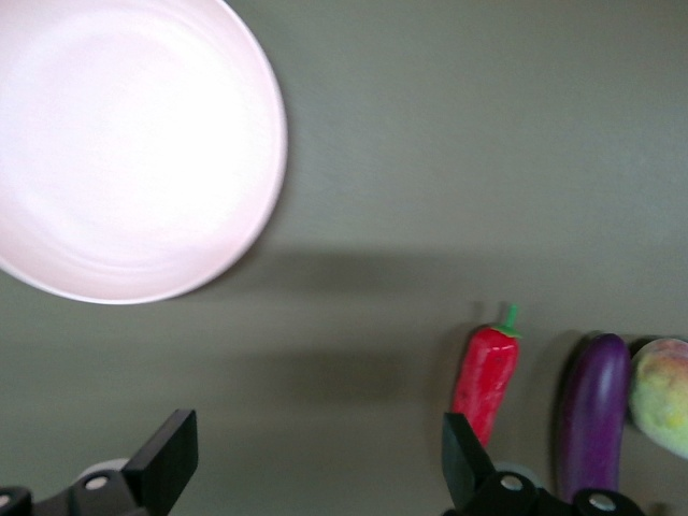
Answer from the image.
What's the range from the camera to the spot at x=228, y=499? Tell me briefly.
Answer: Around 11.7 in.
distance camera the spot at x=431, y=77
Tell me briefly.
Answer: Roughly 10.7 in.
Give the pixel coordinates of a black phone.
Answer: There isn't a black phone in this view.
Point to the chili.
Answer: x=486, y=371
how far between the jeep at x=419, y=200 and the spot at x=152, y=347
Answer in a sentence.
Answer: I don't see any jeep in this image.
